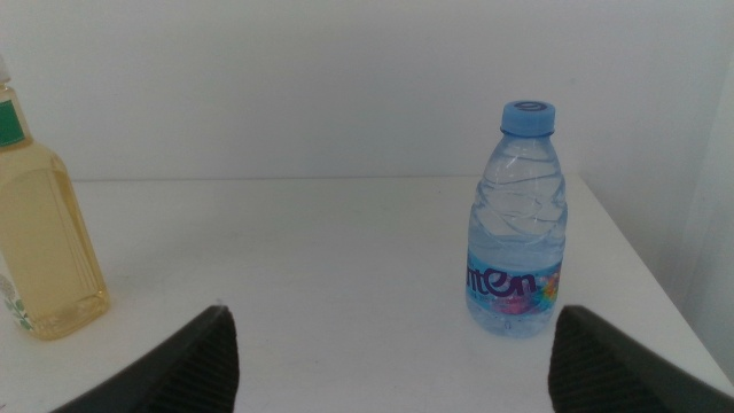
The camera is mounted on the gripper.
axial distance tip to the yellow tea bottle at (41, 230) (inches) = 9
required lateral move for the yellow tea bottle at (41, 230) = left
